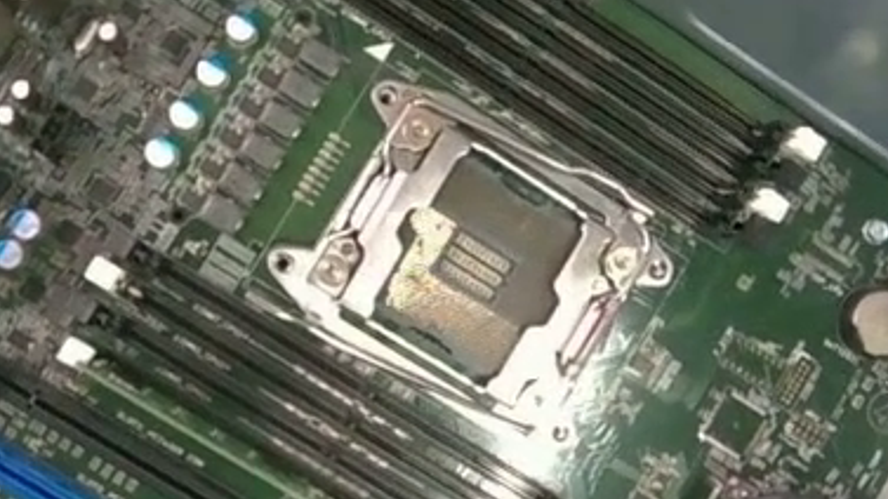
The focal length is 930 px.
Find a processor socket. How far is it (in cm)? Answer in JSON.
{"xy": [474, 267], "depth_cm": 27.2}
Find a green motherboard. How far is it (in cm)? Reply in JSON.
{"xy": [144, 356], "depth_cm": 26.4}
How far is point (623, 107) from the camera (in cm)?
27.6
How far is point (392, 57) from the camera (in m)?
0.271
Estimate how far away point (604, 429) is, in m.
0.276
